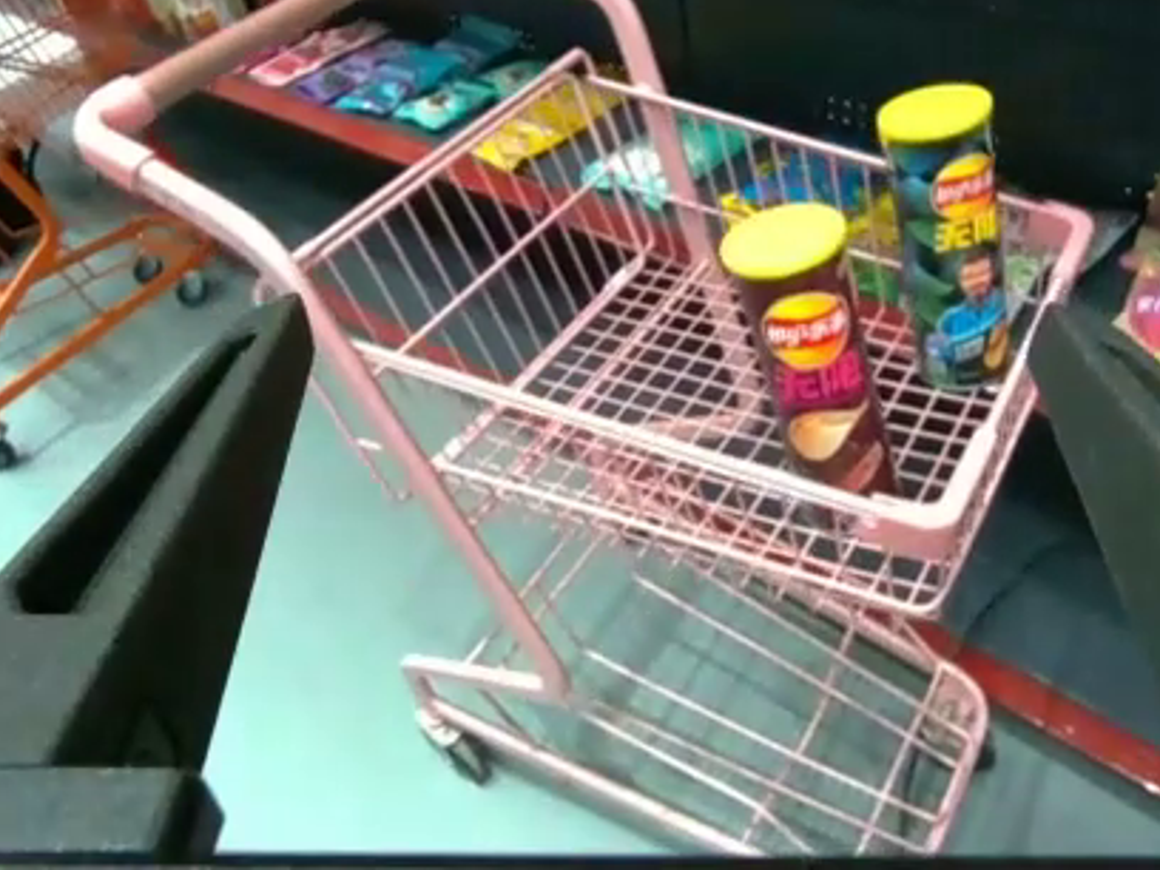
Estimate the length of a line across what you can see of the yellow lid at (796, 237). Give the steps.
True size ~ 6.8 cm
Edges: (720, 257), (844, 226)
Size in the image = sqrt((844 - 720)**2 + (257 - 226)**2) = 128 px
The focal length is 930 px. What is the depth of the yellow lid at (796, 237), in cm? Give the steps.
Distance from the camera = focal length * true size / size in the image = 930 * 6.8 / 128 = 49.4 cm
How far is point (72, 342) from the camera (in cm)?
177.5
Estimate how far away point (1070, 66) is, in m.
0.94
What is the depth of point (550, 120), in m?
1.26
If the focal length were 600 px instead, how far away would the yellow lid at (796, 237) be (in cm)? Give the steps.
Distance from the camera = focal length * true size / size in the image = 600 * 6.8 / 128 = 31.9 cm
